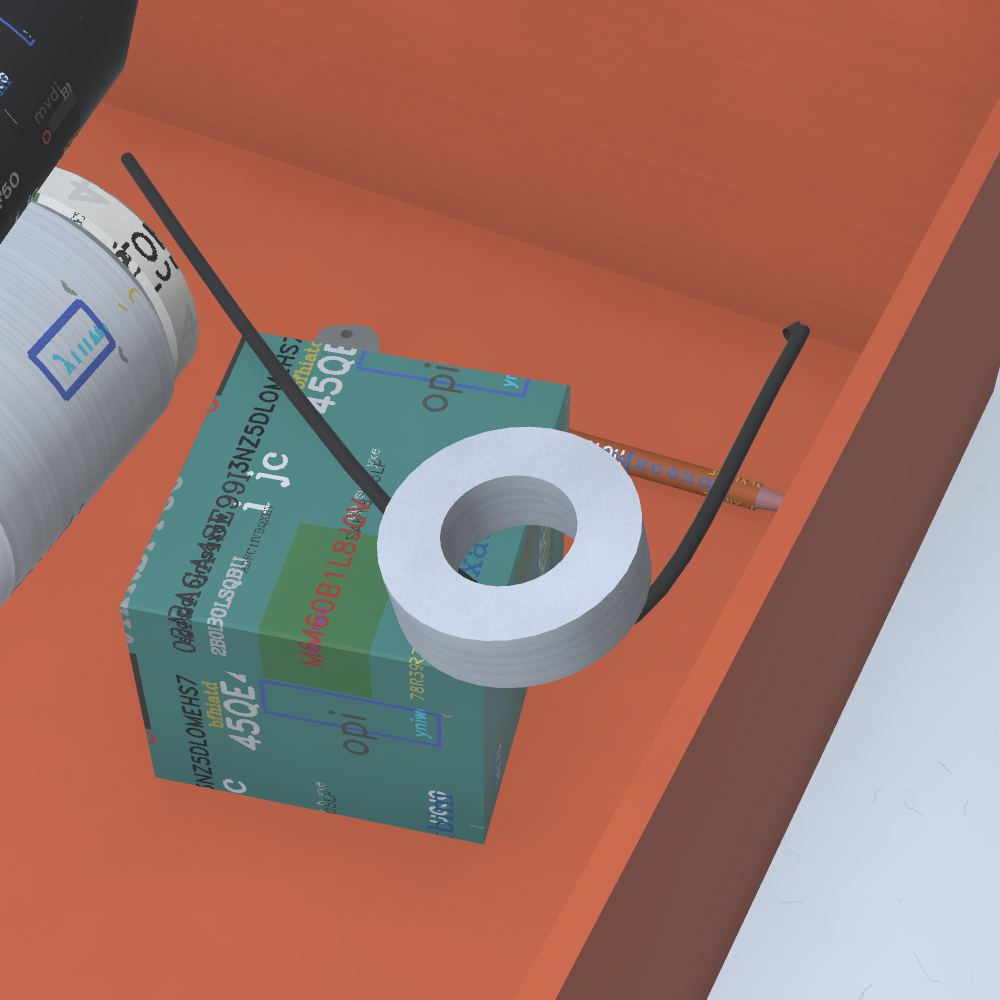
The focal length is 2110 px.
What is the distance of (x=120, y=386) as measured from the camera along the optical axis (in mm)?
556

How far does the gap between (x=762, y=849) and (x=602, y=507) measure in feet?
0.37

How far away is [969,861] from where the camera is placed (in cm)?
56.9

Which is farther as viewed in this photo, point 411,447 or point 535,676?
point 411,447

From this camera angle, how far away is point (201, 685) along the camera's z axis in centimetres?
54.2

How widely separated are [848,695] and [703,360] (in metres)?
0.14

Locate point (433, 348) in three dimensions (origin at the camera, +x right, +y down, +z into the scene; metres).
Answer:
(-0.022, -0.050, 0.694)

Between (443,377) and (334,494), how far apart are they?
5.1 cm

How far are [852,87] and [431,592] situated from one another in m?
0.24

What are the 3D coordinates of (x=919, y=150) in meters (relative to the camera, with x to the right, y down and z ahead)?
(0.124, -0.104, 0.626)

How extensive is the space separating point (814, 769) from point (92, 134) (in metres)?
0.36

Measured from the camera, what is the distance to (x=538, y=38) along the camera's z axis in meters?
0.66

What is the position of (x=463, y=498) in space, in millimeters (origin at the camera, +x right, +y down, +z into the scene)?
(-9, 0, 494)

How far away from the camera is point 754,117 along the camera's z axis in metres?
0.65

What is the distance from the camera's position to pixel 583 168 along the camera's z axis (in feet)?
2.27

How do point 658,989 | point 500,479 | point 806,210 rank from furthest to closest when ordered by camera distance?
1. point 806,210
2. point 500,479
3. point 658,989

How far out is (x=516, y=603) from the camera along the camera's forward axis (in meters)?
0.47

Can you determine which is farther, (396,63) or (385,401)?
(396,63)

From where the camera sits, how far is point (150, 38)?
2.438 feet

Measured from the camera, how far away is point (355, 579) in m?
0.53

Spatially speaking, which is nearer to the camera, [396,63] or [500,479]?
[500,479]

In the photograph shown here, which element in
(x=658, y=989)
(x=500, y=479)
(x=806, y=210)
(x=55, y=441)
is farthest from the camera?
(x=806, y=210)

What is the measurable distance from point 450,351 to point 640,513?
22.4 centimetres
